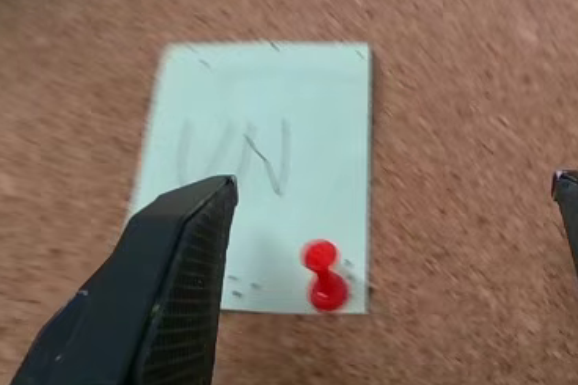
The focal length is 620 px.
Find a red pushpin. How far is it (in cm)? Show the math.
Position in the image: (329, 277)
Edge pixels: (321, 241), (331, 310)
Apparent size = sqrt((331 - 321)^2 + (310 - 241)^2) = 70 px
Actual size ≈ 1.4 cm
Distance = focal length * actual size / apparent size = 620 * 1.4 / 70 = 12.4 cm
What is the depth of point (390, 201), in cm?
13.4
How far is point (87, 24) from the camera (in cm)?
17.0
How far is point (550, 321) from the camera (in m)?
0.12
